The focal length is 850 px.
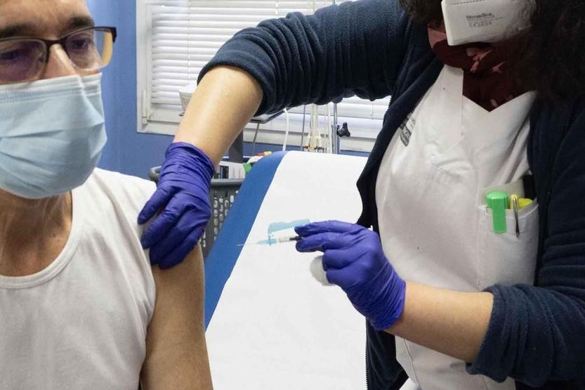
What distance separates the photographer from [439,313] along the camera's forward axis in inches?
41.7

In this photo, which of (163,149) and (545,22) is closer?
(545,22)

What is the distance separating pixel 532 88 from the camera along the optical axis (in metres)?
1.13

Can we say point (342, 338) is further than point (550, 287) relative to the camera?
Yes

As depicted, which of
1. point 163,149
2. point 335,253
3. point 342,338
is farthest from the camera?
point 163,149

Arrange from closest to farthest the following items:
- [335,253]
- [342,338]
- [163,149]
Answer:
[335,253] → [342,338] → [163,149]

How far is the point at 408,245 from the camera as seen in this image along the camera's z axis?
1290mm

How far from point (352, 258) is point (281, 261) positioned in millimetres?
922

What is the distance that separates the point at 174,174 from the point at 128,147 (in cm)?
221

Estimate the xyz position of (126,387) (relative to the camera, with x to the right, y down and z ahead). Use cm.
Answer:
(-21, 24, 110)

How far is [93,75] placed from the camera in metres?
1.01

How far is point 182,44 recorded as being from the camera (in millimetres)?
3204

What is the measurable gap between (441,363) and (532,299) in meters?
0.27

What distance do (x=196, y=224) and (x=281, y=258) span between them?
86 centimetres

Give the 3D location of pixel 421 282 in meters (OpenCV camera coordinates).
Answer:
(0.19, 0.13, 1.27)

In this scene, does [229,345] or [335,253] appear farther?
[229,345]

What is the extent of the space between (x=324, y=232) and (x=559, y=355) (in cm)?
33

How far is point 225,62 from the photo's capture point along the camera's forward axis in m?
1.32

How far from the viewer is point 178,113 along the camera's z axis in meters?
3.22

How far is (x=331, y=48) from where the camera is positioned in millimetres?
1368

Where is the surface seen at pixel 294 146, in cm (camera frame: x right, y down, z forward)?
(1, -17, 298)

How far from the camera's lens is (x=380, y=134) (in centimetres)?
129

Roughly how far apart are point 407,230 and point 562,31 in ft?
1.25
